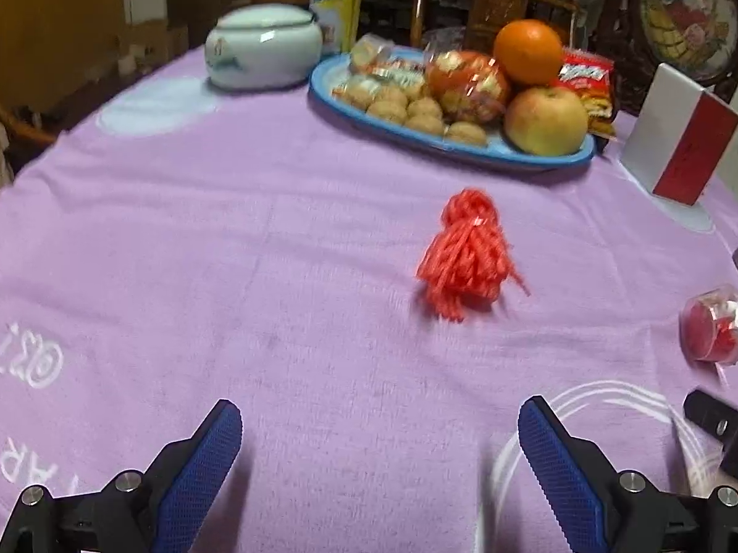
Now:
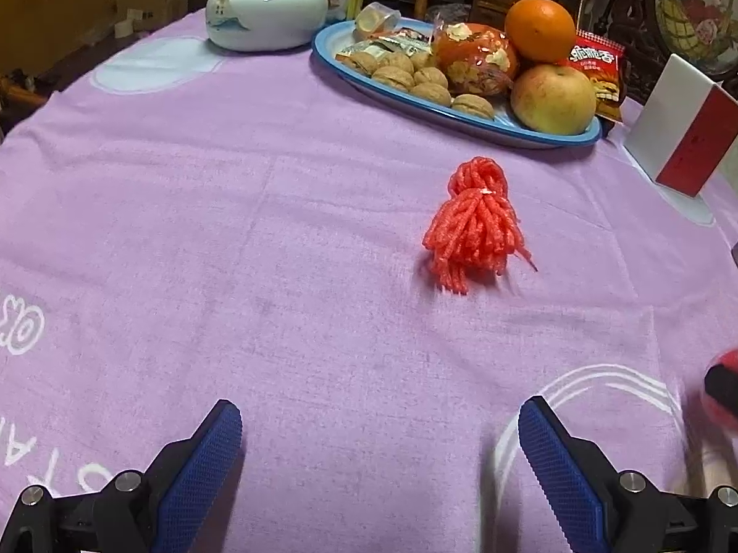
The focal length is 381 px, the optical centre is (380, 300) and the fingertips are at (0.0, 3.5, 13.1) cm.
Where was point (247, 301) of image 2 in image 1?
[254, 336]
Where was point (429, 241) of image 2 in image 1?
[423, 273]
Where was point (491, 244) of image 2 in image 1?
[483, 272]
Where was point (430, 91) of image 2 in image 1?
[424, 122]
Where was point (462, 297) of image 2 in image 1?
[459, 324]
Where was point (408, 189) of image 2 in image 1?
[404, 222]
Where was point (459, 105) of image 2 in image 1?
[452, 134]
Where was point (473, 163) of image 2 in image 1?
[463, 195]
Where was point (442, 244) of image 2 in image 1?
[435, 275]
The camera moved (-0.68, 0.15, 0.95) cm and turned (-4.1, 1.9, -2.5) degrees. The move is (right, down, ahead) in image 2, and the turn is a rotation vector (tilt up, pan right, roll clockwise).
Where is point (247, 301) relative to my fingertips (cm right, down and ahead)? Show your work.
In image 1: (254, 336)
Lens distortion: small
Corrected for the turn = (254, 336) rotated by (4.1, -1.9, 2.5) degrees = (239, 303)
Parallax in x = 239 − 247 = -8 px, too small to triangulate
Depth ≈ 15.8 cm
Right of the camera ≈ -5.8 cm
Down from the camera ≈ 0.1 cm
From the fingertips = (right, down, depth) − fingertips = (-5.8, 0.1, 15.8) − (0.0, 3.5, 13.1) = (-5.8, -3.4, 2.7) cm
Is that point where the fingertips would close? no
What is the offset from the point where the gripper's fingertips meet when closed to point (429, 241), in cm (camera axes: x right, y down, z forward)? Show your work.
In image 1: (423, 273)
Lens distortion: small
Corrected for the turn = (423, 273) rotated by (4.1, -1.9, 2.5) degrees = (412, 247)
Parallax in x = 412 − 429 = -17 px
Pixels from centre = 412 − 380 = 32 px
Depth = (focal length × move right − pixels from centre × move ahead) / parallax = (381 × (-0.68) − 32 × 0.95) / (-17) = (-259.08 − 30.4) / (-17) = -289.48 / (-17) = 17.0 cm
Right of the camera = (x − centre x) × depth / focal length = (429 − 380) × 17.0 / 381 = 2.2 cm
Down from the camera = (y − centre y) × depth / focal length = (241 − 300) × 17.0 / 381 = -2.6 cm
From the fingertips = (right, down, depth) − fingertips = (2.2, -2.6, 17.0) − (0.0, 3.5, 13.1) = (2.2, -6.1, 3.9) cm
Is that point where the fingertips would close? no
